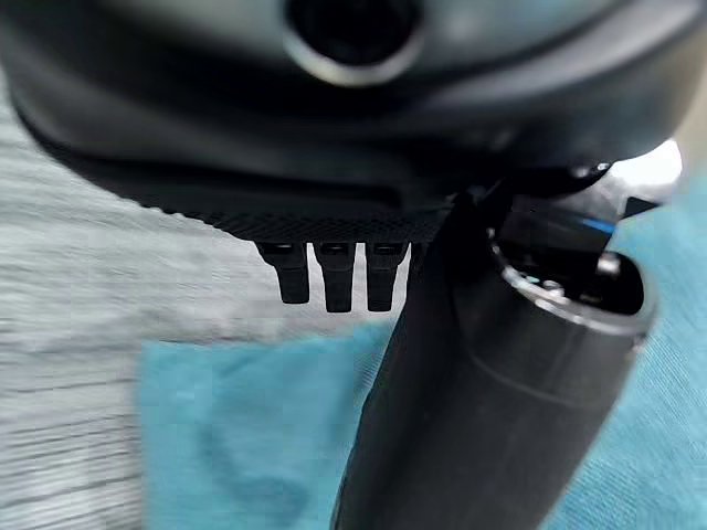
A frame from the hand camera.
Q1. depth from camera for the spot at (236, 151)
A1. Roughly 0.055 meters from the viewpoint.

Q2. Need depth of the spot at (483, 300) from the camera.
A2. Around 0.056 meters.

Q3. The spot at (491, 319) further away than the spot at (616, 410)? Write 1 for yes and 0 for no.
A3. 0

Q4. Quick one: how much further out is the spot at (12, 419) than the spot at (450, 95)?
A4. The spot at (12, 419) sits 0.113 meters further back.

Q5. What's the depth of the spot at (458, 175) in this frame?
A5. Roughly 0.060 meters from the viewpoint.

Q6. Next, the distance between the spot at (491, 319) and the spot at (450, 95).
A6. Approximately 0.035 meters.

